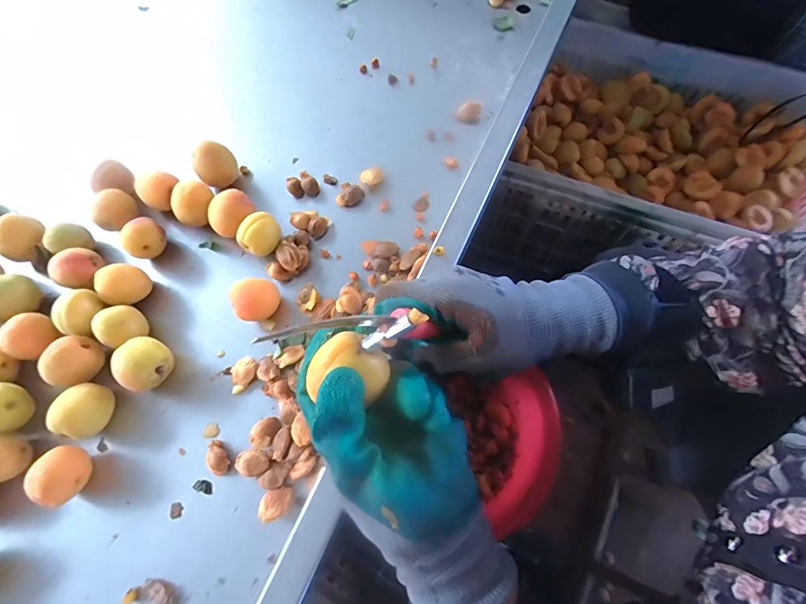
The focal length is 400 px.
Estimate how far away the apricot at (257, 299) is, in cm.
38.7
